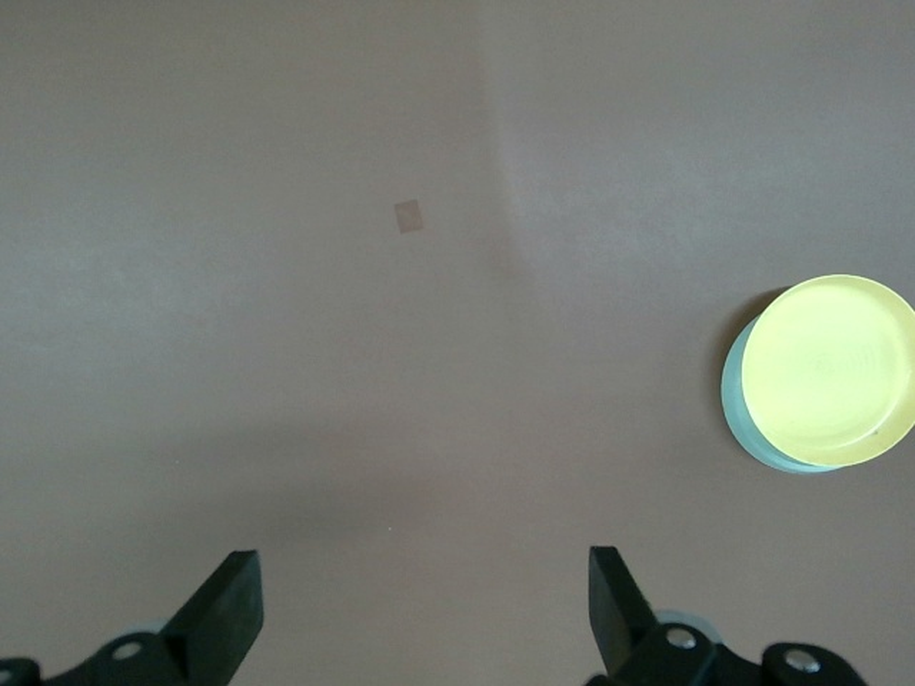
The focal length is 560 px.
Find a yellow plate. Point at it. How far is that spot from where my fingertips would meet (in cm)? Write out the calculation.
Where the fingertips would meet: at (427, 558), depth ≈ 16.4 cm
Yellow plate: at (827, 370), depth ≈ 54.8 cm
Forward = object depth - fingertip depth = 54.8 - 16.4 = 38.4 cm
Right of the fingertips ≈ 37.4 cm
Down from the fingertips ≈ -4.1 cm
Straight-line distance = √(forward² + right² + down²) = √(38.4² + 37.4² + (-4.1)²) = 53.8 cm
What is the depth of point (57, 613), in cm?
57.9
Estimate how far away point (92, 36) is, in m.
0.538
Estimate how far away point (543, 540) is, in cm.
57.3
